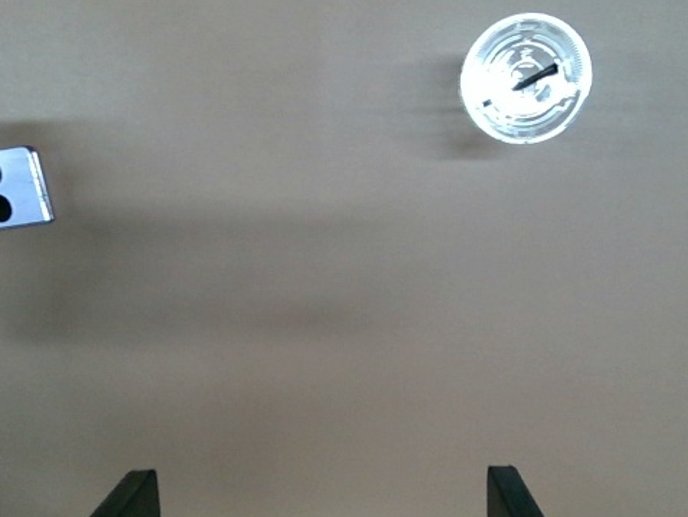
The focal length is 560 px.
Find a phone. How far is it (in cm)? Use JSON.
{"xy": [9, 185], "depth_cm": 62.5}
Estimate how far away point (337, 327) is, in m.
0.64
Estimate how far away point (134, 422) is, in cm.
70.1
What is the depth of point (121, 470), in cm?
71.9
